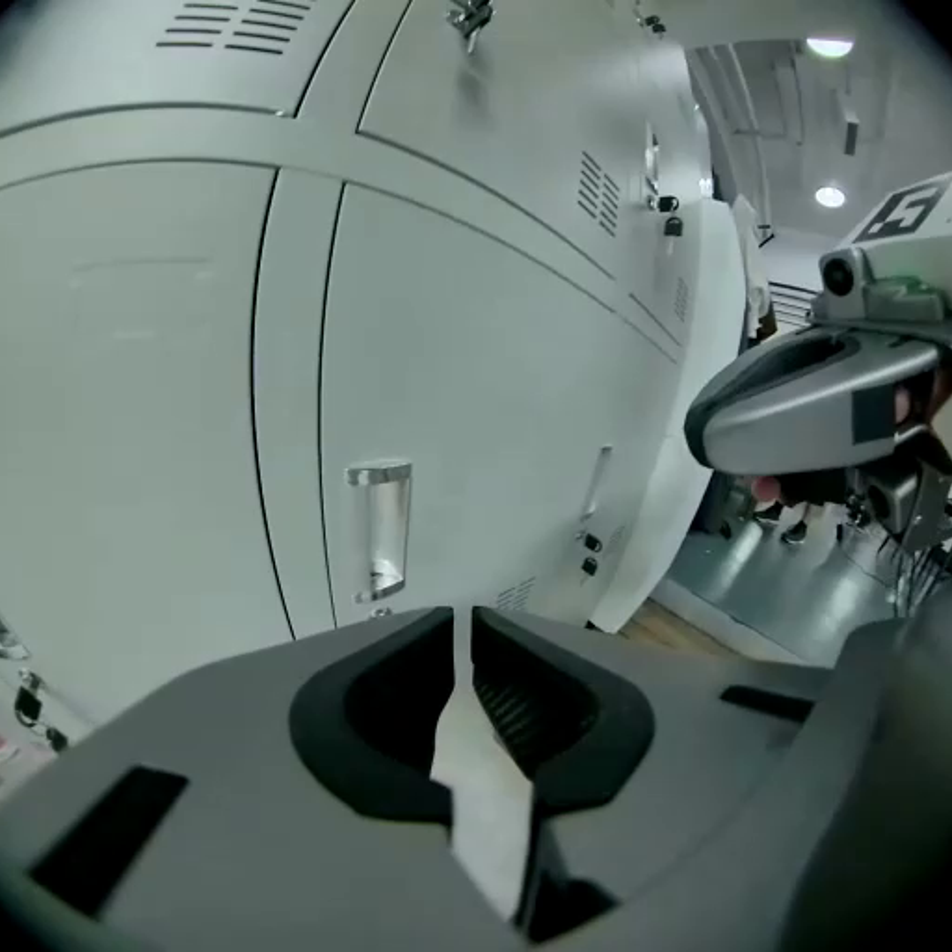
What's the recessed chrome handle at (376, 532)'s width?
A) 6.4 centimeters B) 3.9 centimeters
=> B
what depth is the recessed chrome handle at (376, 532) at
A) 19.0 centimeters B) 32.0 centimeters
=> A
